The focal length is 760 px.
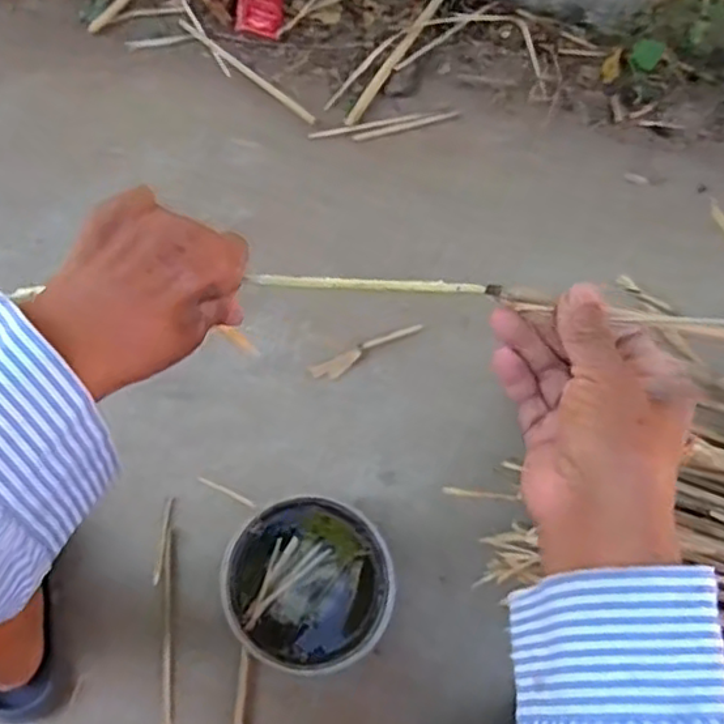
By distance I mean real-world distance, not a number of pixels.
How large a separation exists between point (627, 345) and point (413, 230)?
1.785 ft

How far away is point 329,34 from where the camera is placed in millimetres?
971

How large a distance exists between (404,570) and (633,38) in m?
0.697

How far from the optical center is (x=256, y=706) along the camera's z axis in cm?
76.9

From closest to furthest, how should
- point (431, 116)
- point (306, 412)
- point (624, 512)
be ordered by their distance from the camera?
point (624, 512) < point (306, 412) < point (431, 116)

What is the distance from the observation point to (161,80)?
93.1 cm

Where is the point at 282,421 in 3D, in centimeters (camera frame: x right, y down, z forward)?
(-8.9, 6.6, 84.9)

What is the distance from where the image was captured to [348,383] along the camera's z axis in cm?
86.0

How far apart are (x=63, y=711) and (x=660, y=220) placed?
849 mm

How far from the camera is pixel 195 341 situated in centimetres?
39.0

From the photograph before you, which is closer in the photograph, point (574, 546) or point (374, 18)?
point (574, 546)

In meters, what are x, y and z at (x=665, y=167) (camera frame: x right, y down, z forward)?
(0.376, -0.242, 0.973)

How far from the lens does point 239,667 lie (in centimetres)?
77.1

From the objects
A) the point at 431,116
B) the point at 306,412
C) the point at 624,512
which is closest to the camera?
the point at 624,512

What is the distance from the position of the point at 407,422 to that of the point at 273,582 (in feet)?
0.727

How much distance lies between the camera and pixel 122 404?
32.28 inches

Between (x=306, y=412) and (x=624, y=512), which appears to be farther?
(x=306, y=412)

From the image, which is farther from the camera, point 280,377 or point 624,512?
point 280,377

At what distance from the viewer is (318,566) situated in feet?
2.529

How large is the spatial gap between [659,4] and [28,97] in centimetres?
76.2

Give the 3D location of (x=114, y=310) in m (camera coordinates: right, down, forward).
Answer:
(-0.113, -0.024, 0.340)

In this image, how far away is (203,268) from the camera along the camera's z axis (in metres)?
0.365

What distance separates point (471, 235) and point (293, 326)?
9.31 inches
